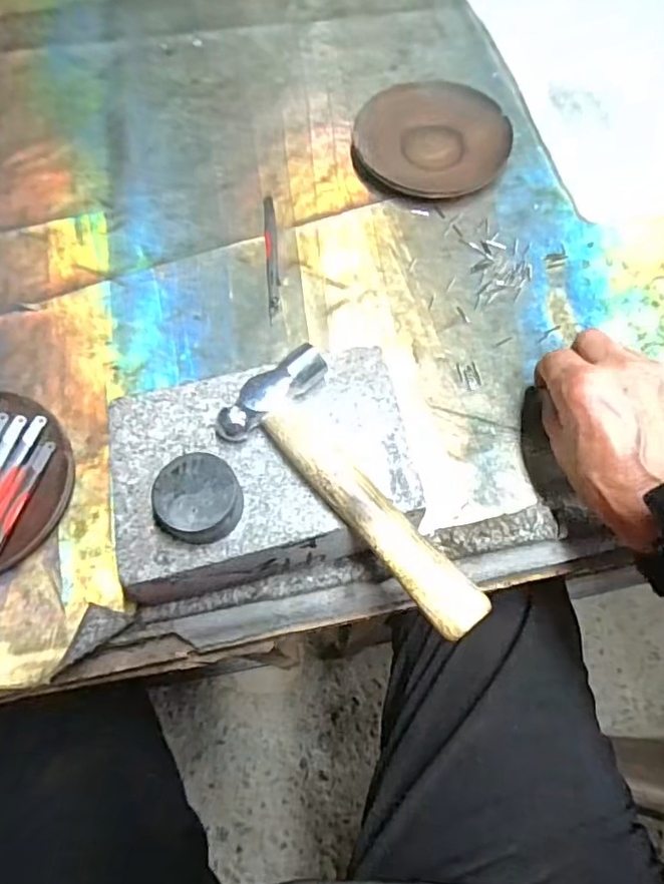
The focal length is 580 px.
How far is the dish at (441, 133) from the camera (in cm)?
43.3
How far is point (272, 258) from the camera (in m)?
0.404
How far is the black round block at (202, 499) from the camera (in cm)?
26.8
